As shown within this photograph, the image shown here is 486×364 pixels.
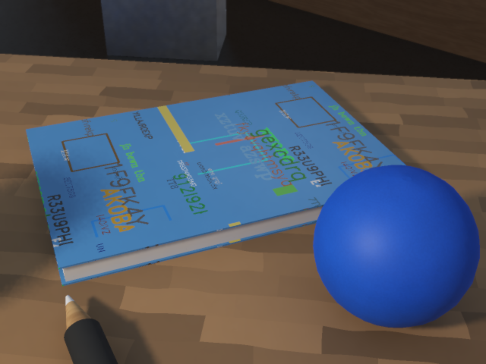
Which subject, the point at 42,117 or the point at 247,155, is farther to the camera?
the point at 42,117

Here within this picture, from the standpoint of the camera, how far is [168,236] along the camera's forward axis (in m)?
0.322

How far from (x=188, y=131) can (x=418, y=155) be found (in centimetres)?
14.9

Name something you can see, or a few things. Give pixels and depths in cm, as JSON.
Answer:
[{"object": "ball", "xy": [396, 246], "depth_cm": 24.7}]

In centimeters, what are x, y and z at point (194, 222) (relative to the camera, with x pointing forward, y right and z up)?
(33.2, -2.6, -2.1)

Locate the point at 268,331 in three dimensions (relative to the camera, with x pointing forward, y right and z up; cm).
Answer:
(28.7, 1.1, -6.7)

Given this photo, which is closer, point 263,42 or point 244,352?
point 244,352

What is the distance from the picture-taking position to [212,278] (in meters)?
0.315

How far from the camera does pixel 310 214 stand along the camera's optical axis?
349 millimetres

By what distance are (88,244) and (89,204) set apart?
0.034m

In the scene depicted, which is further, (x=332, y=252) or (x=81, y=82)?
(x=81, y=82)

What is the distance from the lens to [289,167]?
375 mm

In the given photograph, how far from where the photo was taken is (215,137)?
0.403m

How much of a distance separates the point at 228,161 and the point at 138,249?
9.1 centimetres

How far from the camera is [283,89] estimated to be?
0.460 m

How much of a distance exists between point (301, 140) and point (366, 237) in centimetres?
15.7

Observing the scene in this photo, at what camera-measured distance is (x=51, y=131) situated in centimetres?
40.6

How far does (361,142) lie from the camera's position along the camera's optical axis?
0.400 m
